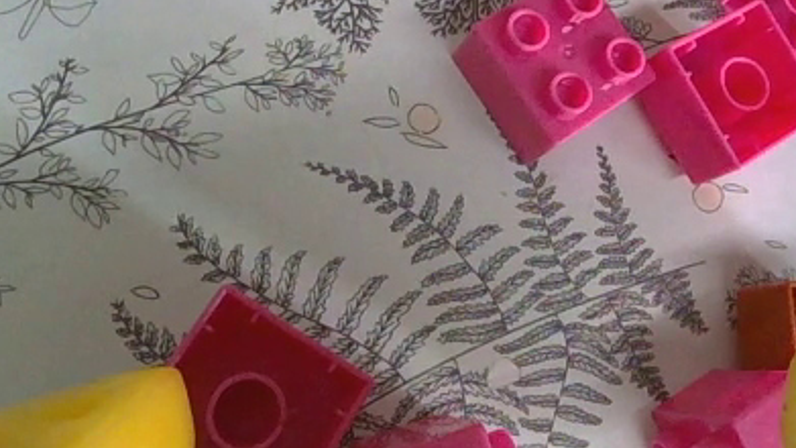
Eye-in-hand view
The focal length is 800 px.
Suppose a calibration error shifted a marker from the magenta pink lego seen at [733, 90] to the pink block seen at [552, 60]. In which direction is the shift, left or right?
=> left
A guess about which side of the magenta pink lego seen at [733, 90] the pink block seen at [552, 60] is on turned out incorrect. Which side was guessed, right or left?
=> right
